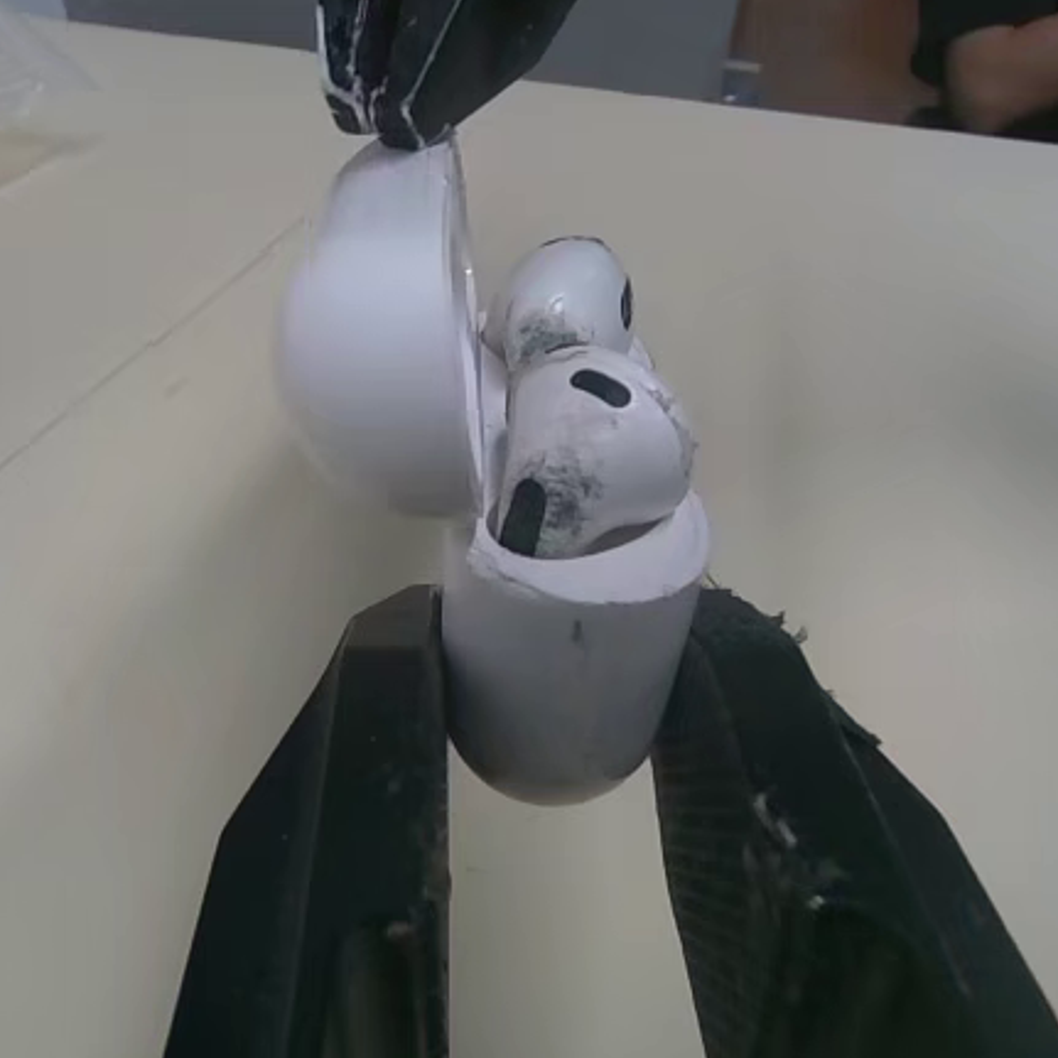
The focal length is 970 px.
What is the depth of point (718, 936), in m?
0.069
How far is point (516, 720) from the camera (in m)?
0.075
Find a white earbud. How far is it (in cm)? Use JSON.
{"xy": [600, 455], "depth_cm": 6.5}
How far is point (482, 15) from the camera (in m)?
0.079
